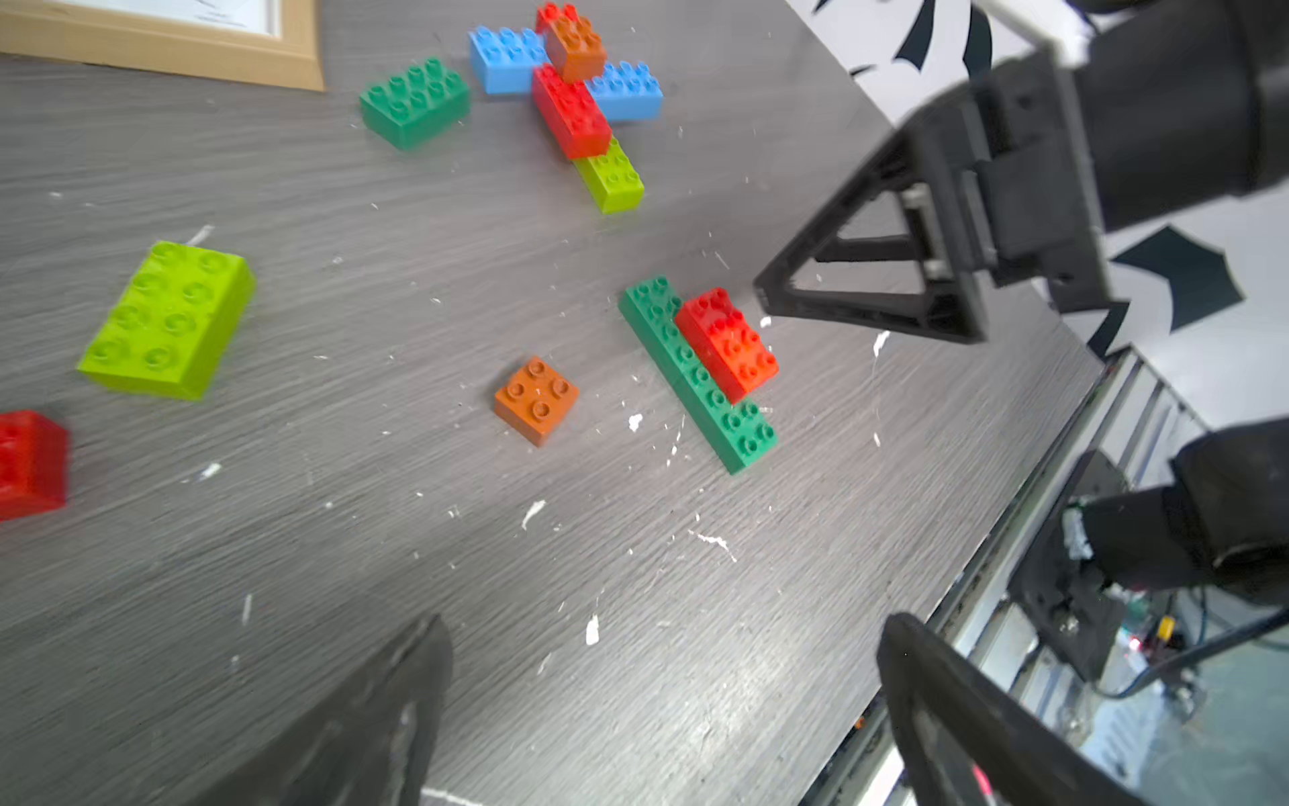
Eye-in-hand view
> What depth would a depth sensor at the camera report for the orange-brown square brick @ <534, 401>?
roughly 9 inches
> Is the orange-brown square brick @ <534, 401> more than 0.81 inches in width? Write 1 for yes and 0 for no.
1
